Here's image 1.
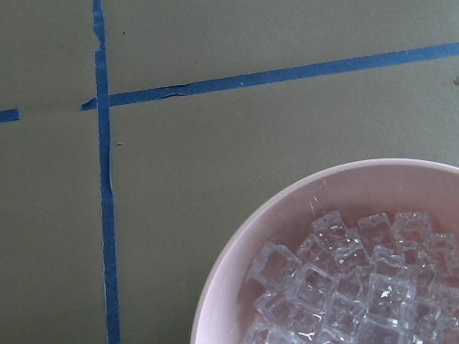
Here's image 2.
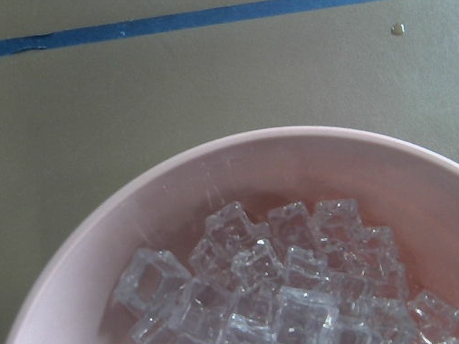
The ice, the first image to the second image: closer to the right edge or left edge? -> Left edge
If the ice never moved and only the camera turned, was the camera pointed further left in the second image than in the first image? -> No
